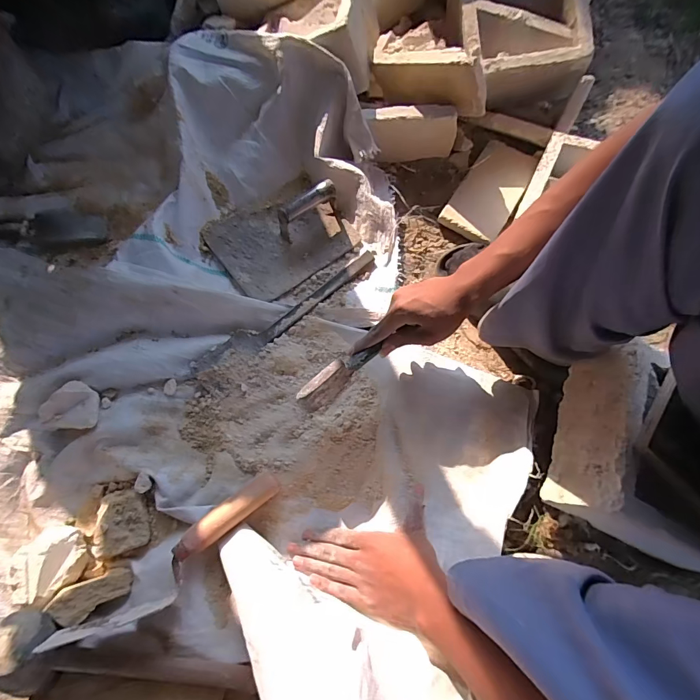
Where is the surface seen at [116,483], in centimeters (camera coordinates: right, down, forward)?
(-30.6, 17.6, 50.2)

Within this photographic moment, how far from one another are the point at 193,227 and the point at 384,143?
0.345 m

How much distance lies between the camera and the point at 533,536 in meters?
0.475

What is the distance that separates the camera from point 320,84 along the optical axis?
1.983 ft

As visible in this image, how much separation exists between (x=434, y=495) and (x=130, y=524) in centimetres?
38.5

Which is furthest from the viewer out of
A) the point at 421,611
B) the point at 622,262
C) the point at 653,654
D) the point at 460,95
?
the point at 460,95

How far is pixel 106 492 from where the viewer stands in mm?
497

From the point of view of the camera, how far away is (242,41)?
0.618 meters

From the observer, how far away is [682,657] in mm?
181

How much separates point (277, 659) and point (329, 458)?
0.224 m

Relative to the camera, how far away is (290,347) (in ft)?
1.860

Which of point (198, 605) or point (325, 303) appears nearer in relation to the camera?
point (198, 605)

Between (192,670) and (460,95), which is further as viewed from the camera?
(460,95)

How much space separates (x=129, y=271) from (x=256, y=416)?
27.9 centimetres

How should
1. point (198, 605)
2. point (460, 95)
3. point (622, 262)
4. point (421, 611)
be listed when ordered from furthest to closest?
point (460, 95)
point (198, 605)
point (421, 611)
point (622, 262)

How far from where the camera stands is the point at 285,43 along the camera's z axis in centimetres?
57.4

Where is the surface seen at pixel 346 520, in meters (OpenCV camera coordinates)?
(-0.004, 0.223, 0.500)

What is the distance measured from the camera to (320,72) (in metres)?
0.595

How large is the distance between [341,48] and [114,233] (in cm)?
45.4

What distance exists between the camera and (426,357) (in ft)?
1.837

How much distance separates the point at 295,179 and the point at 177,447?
0.475m

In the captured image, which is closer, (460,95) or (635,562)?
(635,562)

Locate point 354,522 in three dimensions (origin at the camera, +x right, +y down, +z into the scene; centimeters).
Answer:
(0.6, 22.6, 49.9)
